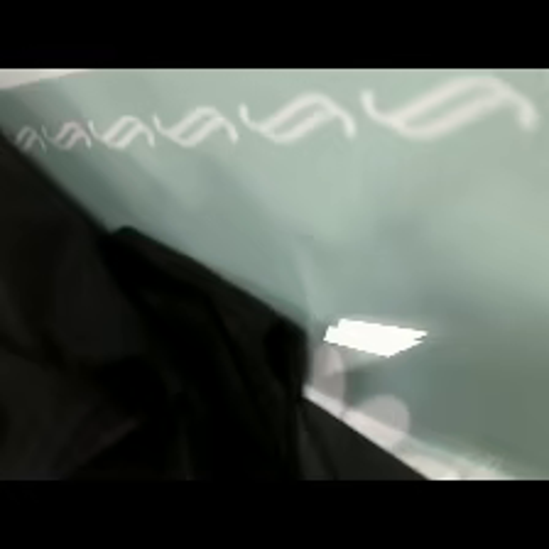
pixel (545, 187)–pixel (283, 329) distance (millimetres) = 87
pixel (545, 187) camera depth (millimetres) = 95
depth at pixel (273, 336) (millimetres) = 169
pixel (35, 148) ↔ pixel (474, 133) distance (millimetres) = 160
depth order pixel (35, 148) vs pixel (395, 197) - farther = pixel (35, 148)
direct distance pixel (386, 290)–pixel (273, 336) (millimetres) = 49
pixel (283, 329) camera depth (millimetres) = 168
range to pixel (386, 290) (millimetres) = 127
